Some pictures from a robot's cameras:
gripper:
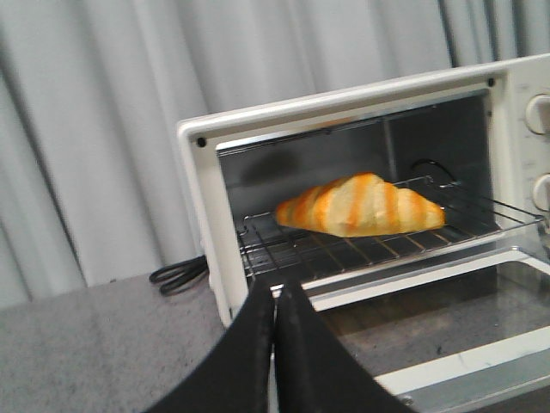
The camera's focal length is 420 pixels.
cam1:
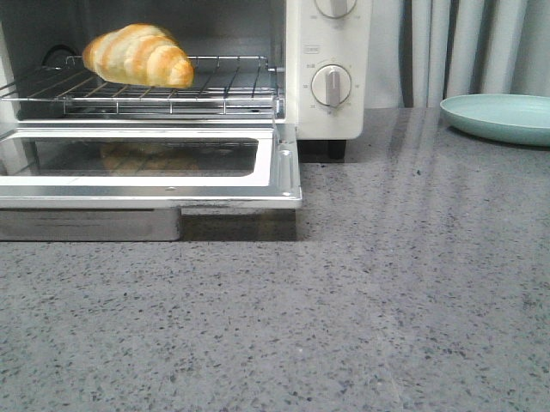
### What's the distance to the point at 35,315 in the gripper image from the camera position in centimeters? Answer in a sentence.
It's about 57.3 cm away.

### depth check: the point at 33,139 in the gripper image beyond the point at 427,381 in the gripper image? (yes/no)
Yes

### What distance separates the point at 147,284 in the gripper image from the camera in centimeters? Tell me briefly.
Maybe 59.2 cm.

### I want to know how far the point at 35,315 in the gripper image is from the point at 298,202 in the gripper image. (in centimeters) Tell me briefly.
Somewhere around 40.9 cm.

